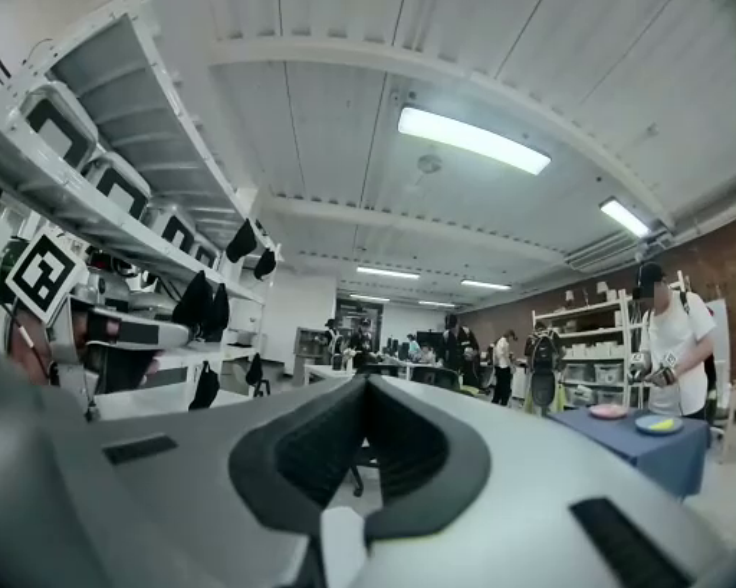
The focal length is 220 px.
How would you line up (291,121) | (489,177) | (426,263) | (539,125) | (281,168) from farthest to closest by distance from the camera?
(426,263) → (281,168) → (489,177) → (291,121) → (539,125)

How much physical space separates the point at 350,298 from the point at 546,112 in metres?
5.007

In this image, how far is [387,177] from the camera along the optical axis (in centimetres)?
215.4

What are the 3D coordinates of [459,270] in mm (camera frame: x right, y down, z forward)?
(2072, -497, 4679)

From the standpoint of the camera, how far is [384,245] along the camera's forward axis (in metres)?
3.736

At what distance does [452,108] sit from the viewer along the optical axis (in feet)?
4.085

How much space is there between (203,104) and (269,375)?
506.0cm

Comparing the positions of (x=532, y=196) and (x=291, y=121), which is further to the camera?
(x=532, y=196)

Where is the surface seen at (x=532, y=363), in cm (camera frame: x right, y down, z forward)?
(209.0, 92.9, 235.4)

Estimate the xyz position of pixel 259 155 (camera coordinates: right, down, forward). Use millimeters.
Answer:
(-1181, -1459, 1910)

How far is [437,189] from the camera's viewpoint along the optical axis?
2.227 meters

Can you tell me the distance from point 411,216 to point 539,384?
2.750 metres

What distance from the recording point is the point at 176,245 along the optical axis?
83.4 cm

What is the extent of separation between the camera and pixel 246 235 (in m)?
1.163

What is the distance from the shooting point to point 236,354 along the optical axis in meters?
1.344

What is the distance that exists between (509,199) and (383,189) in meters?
1.539

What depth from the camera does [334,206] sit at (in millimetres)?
2716

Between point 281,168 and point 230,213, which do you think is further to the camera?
point 281,168

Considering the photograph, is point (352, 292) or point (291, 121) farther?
point (352, 292)

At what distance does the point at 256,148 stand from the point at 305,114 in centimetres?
74.1

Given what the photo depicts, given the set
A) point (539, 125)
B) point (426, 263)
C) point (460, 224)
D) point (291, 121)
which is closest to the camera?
point (539, 125)

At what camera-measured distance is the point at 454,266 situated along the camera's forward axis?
4.464 m

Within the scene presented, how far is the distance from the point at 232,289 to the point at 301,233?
8.954 ft
